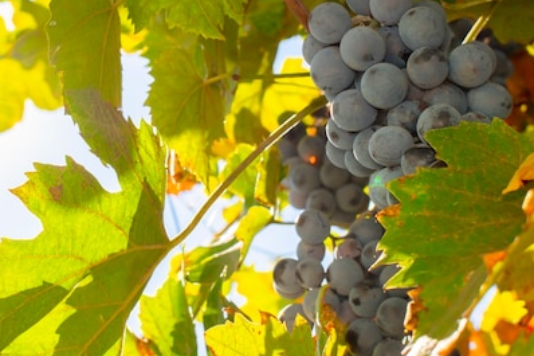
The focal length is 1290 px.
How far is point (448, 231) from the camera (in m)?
0.40
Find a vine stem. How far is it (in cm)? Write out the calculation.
Position in the image: (244, 167)
Edge pixels: (168, 246), (324, 97)
Span in the image = sqrt((324 - 168)^2 + (246 - 97)^2) = 216 px
Real span: about 8.5 cm
Depth = focal length * real span / span in the image = 1290 * 8.5 / 216 = 50.8 cm
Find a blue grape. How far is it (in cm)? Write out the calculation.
Position in the image: (471, 63)
Edge pixels: (450, 77), (493, 50)
Span in the image = sqrt((493 - 450)^2 + (77 - 50)^2) = 51 px
Real span: about 1.7 cm
Depth = focal length * real span / span in the image = 1290 * 1.7 / 51 = 43.0 cm
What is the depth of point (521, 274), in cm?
44.2
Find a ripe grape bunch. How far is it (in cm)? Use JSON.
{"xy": [379, 144], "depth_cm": 43.4}
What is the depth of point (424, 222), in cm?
40.1
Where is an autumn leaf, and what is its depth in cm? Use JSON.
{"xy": [67, 273], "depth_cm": 47.3}
